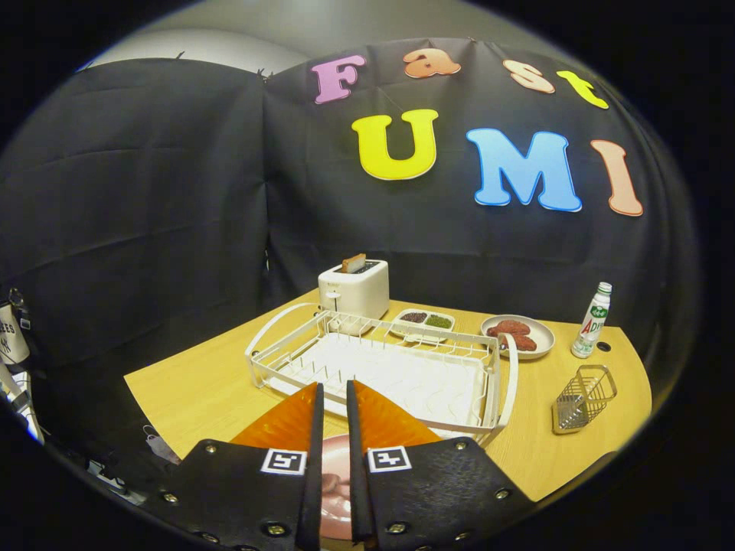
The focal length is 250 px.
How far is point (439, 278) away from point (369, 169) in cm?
50.3

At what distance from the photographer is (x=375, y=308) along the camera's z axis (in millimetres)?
669

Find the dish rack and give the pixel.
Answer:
(375,367)

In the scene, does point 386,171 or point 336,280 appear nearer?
point 336,280

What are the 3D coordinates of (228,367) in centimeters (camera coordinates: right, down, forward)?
(-28.6, 22.2, 43.3)

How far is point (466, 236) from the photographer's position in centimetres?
75.1

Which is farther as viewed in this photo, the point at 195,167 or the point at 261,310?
the point at 261,310

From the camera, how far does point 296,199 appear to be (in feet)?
3.299

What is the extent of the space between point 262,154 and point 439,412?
1.288 metres

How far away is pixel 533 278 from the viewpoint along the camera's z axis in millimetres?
670

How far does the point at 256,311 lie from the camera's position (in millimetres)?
1103

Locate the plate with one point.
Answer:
[337, 482]

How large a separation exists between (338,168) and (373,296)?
1.972 ft

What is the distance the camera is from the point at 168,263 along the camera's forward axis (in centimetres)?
72.8

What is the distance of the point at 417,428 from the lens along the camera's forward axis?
8.8 cm

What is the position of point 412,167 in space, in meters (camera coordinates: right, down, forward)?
(0.161, -0.420, 0.773)

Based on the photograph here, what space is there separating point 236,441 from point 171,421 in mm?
374

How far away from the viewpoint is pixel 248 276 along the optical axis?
1.047m
